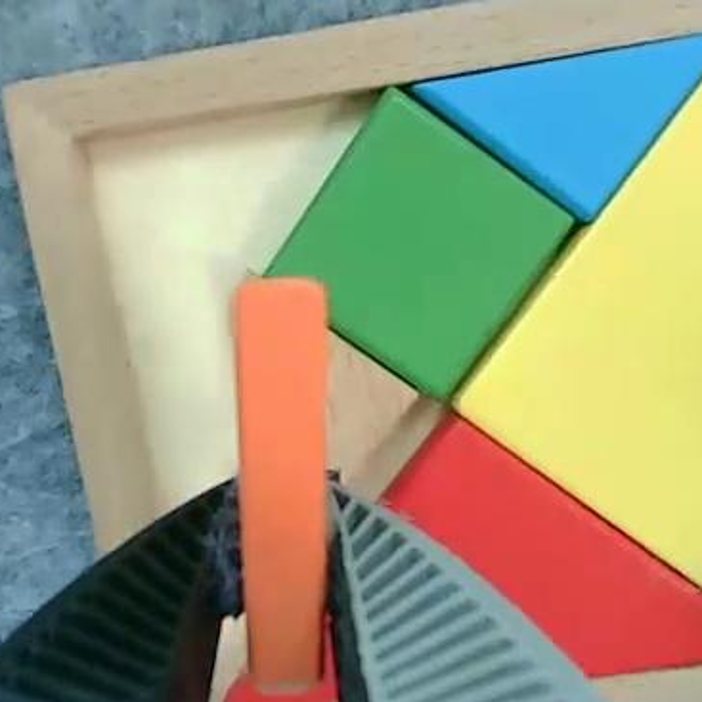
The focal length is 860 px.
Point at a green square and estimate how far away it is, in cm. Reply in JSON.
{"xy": [423, 234], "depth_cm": 13.4}
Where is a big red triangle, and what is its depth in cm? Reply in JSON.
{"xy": [557, 549], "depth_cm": 14.2}
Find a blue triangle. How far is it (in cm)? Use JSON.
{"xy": [586, 109], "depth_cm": 13.0}
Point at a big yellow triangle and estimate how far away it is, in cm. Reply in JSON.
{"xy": [653, 370], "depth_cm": 13.7}
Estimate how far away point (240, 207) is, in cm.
14.1
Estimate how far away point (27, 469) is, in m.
0.15
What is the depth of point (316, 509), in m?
0.11
